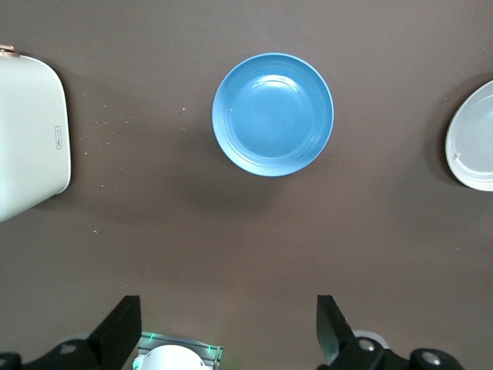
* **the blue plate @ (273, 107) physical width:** 20 cm.
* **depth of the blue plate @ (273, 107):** 50 cm.
